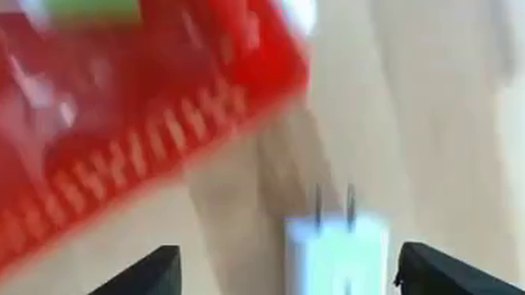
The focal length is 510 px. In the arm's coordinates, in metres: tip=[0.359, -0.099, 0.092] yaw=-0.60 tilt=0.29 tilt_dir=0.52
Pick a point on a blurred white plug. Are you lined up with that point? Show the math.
Blurred white plug: at (337, 283)
Spot straight below the gripper: (248, 210)
Gap right in the picture ~ 0.033 m
Gap up in the picture ~ -0.027 m
Picture right, in the arm's axes = (cos(yaw), sin(yaw)) = (cos(-0.60), sin(-0.60)) = (0.825, -0.565)
Picture up, in the arm's axes = (-sin(yaw), cos(yaw)) = (0.565, 0.825)
Move = gap right * picture right + gap up * picture up = 0.033 * (0.825, -0.565) + (-0.027) * (0.565, 0.825) = (0.012, -0.041) m
Target = tip + move = (0.359, -0.099) + (0.012, -0.041) = (0.371, -0.140) m
Distance to move = sqrt(0.012**2 + (-0.041)**2) = 0.043 m
Lined up (within 0.02 m)? 0.043 >= 0.02, so no
